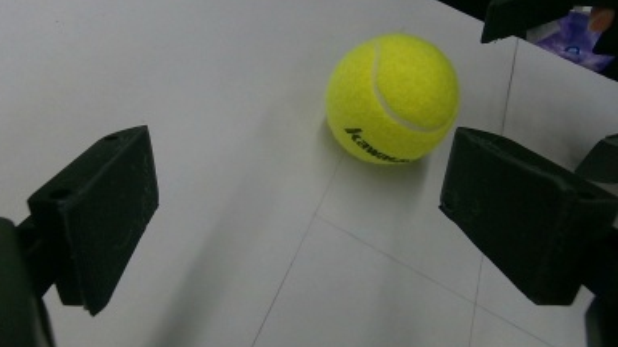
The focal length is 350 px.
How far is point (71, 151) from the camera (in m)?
0.17
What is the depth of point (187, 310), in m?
0.15
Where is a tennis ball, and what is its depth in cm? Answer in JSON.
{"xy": [392, 98], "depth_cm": 15.5}
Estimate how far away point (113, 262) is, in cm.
7.7
